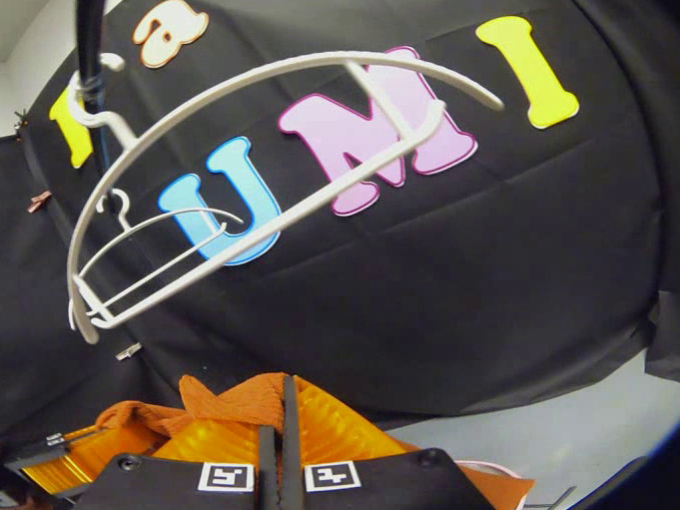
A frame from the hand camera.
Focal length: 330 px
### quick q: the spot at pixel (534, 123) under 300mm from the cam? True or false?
false

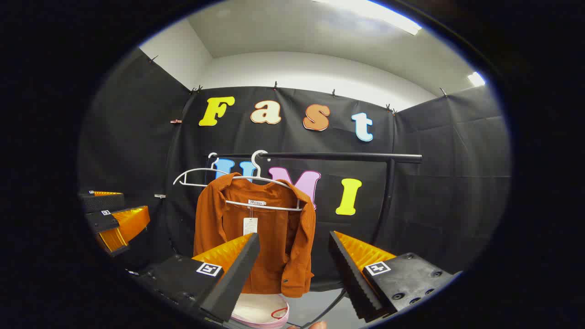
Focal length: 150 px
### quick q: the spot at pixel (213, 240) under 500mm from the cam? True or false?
true

